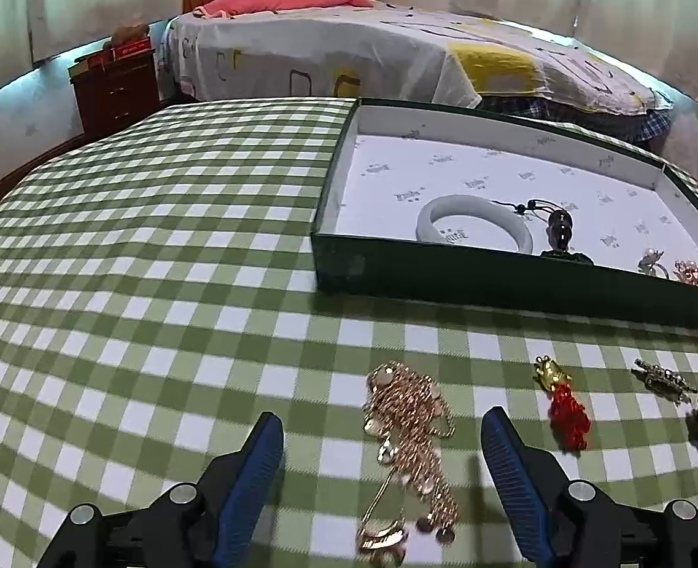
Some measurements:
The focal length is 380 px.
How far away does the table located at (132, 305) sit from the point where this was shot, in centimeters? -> 17.5 centimeters
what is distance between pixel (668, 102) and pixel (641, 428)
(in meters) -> 1.762 meters
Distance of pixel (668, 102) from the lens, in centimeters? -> 104.0 centimeters
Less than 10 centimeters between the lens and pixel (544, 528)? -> yes
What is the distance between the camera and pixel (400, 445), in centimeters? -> 12.6 centimeters
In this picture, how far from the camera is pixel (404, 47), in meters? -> 0.510 meters
